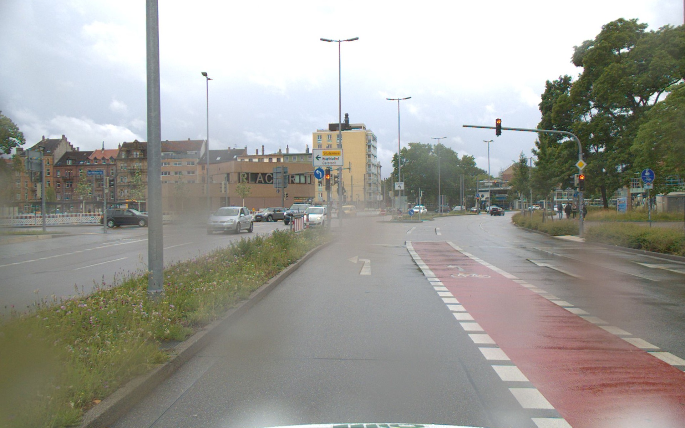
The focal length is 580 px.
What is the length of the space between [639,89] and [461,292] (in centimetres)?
5318

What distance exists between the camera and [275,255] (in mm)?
14339

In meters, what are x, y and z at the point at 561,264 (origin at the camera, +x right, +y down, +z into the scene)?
(5.92, 1.44, 15.99)

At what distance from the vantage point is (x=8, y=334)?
6.02 m

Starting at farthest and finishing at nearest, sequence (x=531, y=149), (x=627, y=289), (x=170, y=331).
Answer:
(x=531, y=149), (x=627, y=289), (x=170, y=331)

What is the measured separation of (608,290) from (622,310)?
2.26 m

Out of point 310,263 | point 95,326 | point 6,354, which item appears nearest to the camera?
point 6,354

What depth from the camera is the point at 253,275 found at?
422 inches

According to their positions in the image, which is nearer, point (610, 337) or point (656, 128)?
point (610, 337)

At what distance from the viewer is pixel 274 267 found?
13.0 meters

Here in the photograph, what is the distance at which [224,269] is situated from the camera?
37.4 ft

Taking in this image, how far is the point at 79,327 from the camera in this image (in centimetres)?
643

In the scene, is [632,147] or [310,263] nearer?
[310,263]

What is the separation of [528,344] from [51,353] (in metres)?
5.07

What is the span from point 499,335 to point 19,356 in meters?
5.15

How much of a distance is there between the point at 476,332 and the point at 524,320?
3.80 ft

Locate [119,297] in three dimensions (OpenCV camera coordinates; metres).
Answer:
(-3.12, 1.13, 7.85)

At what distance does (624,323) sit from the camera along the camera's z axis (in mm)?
7838

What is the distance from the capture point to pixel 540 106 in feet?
228

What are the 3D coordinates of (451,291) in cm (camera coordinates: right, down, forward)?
(191, 143, 1062)

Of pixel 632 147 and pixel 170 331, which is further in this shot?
pixel 632 147

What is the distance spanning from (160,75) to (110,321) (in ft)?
11.0

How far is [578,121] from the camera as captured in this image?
60.0 metres
